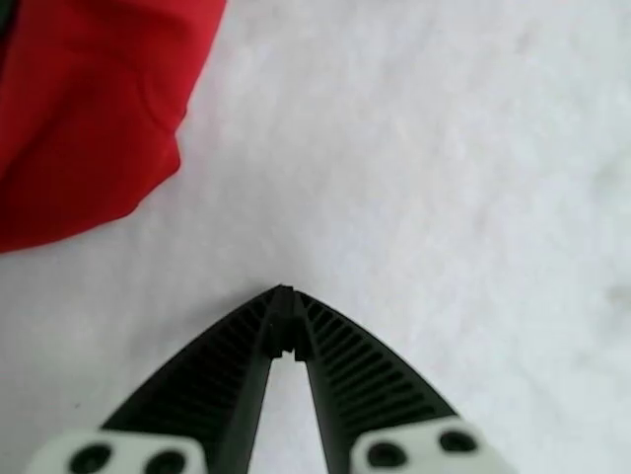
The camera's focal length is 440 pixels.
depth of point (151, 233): 12.5 cm
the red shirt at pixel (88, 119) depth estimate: 9.1 cm
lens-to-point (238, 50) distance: 11.5 cm
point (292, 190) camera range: 12.3 cm
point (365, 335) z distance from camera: 10.4 cm
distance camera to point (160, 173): 11.1 cm
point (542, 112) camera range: 11.8 cm
